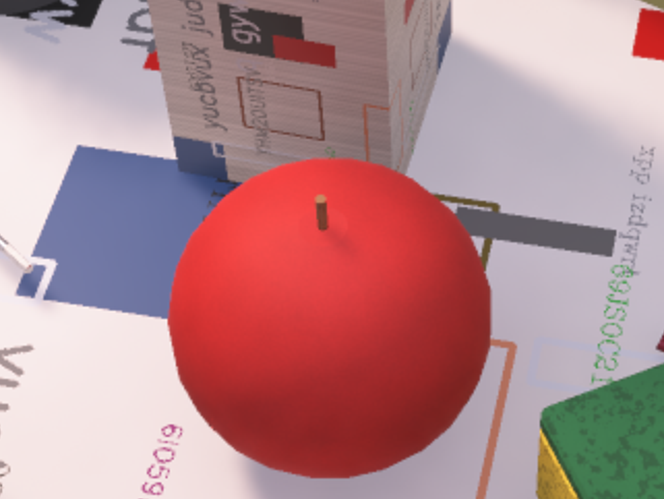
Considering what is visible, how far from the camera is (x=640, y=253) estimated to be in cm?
52.7

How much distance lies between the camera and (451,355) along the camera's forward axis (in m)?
0.448

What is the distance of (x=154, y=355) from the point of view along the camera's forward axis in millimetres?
516

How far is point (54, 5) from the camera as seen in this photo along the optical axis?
1.959ft
